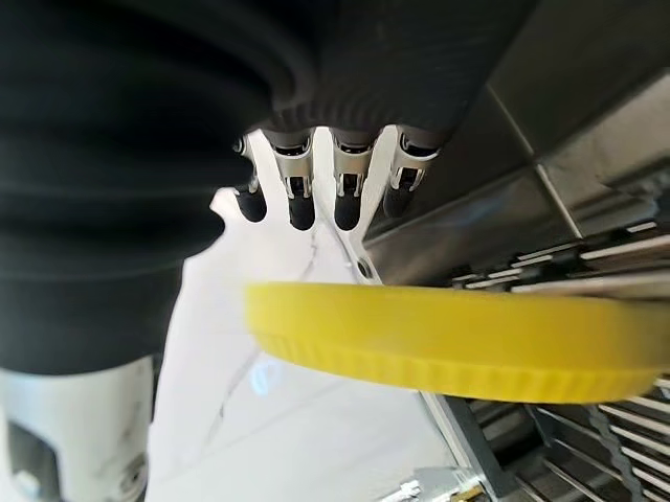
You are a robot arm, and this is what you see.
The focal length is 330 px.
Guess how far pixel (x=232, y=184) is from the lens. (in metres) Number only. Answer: 0.062
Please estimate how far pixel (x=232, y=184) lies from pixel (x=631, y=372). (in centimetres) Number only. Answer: 14.6
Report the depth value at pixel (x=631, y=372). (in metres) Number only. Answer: 0.115
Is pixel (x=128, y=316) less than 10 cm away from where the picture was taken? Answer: yes
